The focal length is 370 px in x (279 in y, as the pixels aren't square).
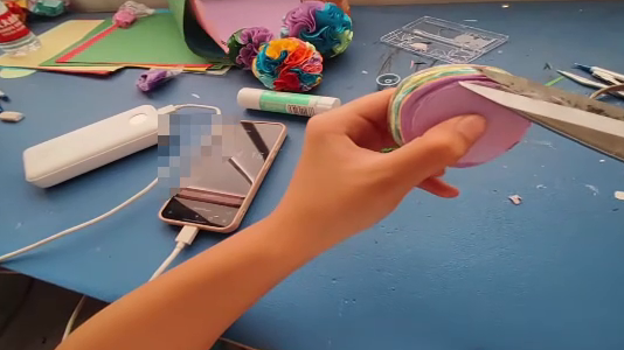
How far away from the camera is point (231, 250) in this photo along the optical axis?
0.630ft

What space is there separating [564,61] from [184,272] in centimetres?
44.8

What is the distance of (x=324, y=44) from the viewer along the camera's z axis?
41.6 cm

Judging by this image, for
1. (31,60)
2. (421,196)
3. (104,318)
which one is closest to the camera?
(104,318)

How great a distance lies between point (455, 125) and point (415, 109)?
0.017 m

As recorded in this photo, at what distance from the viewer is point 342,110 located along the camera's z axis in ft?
0.566

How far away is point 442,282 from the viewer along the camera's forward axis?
26.1cm

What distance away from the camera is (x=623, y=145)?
134 mm

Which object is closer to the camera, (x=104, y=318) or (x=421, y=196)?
(x=104, y=318)

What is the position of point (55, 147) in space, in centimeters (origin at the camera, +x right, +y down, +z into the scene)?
(-27.1, -3.9, 38.8)

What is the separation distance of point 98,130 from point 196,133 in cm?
10.6

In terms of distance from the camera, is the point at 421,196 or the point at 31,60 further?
the point at 31,60

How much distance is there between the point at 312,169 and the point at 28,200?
0.366 metres

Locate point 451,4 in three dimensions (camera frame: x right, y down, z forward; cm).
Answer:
(20.3, -32.6, 51.7)

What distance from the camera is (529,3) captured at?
1.592 ft

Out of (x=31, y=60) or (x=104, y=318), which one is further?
(x=31, y=60)

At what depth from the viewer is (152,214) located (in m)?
0.328

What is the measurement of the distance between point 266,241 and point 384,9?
538 mm

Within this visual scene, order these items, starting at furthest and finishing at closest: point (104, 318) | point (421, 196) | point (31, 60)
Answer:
point (31, 60) → point (421, 196) → point (104, 318)

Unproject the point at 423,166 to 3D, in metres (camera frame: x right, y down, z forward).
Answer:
(0.043, -0.005, 0.141)

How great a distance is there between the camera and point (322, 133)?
170 millimetres

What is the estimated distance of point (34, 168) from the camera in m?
0.378

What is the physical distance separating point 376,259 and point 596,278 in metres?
0.141
